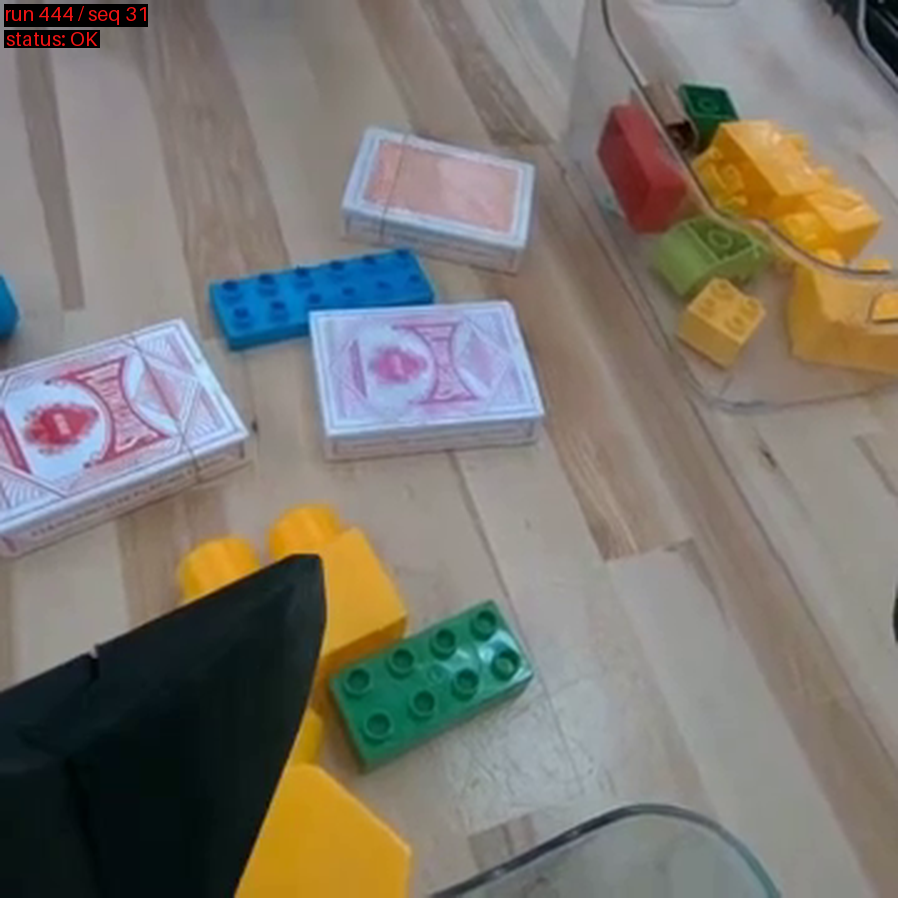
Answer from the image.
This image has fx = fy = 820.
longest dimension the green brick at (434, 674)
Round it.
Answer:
6 cm
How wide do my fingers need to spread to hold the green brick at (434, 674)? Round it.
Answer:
3 cm
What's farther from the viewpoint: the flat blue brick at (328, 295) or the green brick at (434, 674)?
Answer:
the flat blue brick
